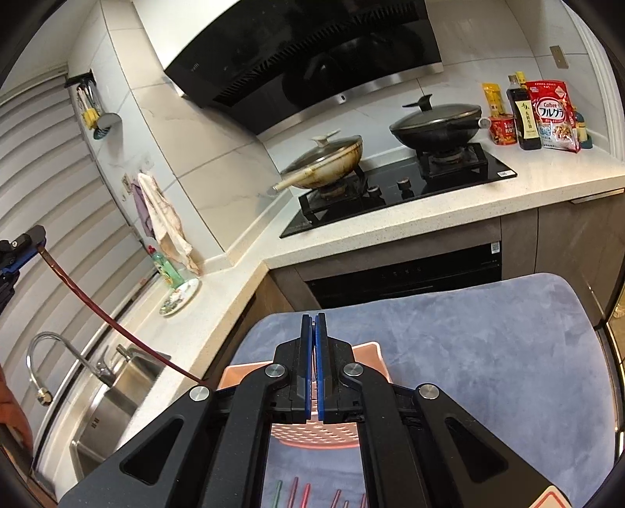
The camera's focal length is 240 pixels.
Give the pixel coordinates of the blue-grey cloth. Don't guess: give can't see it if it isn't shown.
488,351
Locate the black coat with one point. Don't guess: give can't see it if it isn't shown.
can't see it
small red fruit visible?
no
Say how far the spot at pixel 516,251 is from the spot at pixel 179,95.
1.231 m
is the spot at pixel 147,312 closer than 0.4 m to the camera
no
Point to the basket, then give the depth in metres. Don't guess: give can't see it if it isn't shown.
312,433, 0.223 m
